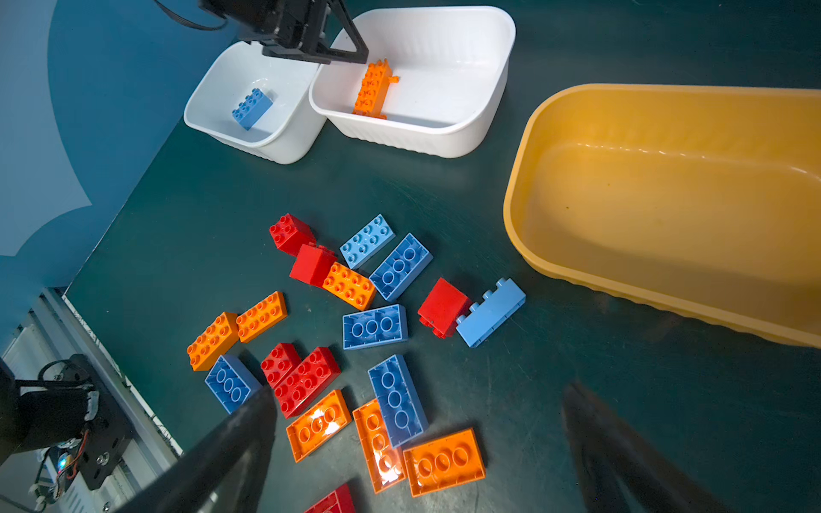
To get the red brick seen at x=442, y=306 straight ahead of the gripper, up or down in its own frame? Down.
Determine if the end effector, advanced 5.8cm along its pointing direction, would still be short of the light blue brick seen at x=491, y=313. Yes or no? Yes.
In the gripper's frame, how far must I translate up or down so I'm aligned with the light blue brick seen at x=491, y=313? 2.9in down.
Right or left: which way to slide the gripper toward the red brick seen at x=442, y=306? Right.
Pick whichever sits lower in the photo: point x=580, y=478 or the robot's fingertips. Point x=580, y=478.
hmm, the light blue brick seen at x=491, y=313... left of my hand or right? Right.
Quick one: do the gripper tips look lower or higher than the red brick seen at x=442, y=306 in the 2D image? Lower.
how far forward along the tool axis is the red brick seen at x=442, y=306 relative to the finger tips Roughly 6.1in.
